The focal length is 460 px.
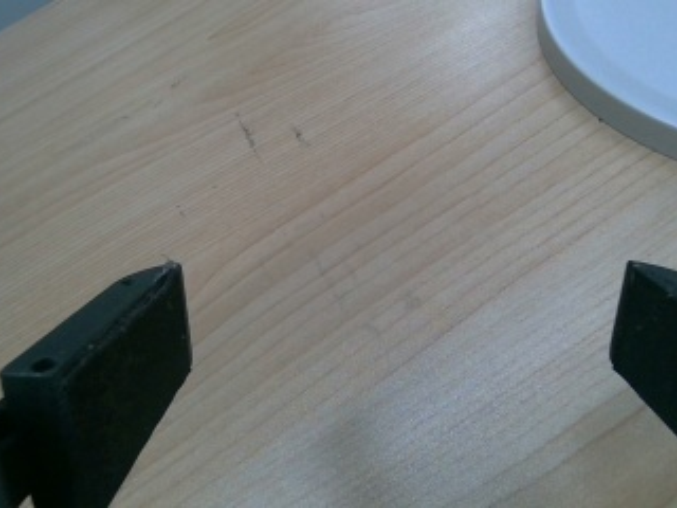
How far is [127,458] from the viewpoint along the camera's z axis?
0.08 meters

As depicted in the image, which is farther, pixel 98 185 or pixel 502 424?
pixel 98 185

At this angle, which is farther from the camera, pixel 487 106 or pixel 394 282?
pixel 487 106

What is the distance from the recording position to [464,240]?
15.9 cm

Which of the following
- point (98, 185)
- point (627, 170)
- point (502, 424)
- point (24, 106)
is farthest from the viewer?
point (24, 106)

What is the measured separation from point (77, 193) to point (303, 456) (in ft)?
0.60

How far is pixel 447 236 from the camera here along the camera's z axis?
16.1 cm

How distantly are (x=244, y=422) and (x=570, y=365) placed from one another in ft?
0.33

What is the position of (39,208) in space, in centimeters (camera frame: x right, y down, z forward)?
(-15.5, -2.4, 23.8)

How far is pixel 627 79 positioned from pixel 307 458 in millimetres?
170

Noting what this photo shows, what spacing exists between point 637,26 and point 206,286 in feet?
0.64

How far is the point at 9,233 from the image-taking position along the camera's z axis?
0.768ft

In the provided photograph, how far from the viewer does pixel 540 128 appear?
0.17 meters

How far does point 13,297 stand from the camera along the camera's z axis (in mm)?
209

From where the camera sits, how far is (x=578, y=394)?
12.4cm

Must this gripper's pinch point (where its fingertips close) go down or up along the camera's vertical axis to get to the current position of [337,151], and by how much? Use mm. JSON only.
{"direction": "up", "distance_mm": 51}

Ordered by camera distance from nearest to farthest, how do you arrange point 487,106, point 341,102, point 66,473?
point 66,473
point 487,106
point 341,102

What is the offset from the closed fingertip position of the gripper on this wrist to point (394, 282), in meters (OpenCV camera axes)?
(0.007, 0.003, 0.046)

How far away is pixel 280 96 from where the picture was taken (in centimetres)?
22.9

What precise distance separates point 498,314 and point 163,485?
0.12 meters

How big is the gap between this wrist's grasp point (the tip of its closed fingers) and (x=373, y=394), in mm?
47

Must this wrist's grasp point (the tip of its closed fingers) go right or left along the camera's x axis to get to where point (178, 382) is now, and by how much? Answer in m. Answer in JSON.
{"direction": "left", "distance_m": 0.045}

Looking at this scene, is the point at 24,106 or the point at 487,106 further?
the point at 24,106

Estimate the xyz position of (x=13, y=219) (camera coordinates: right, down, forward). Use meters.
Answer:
(-0.169, -0.018, 0.240)

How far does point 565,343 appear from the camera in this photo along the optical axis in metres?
0.13

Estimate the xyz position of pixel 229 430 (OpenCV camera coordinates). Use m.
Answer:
(-0.035, 0.057, 0.148)
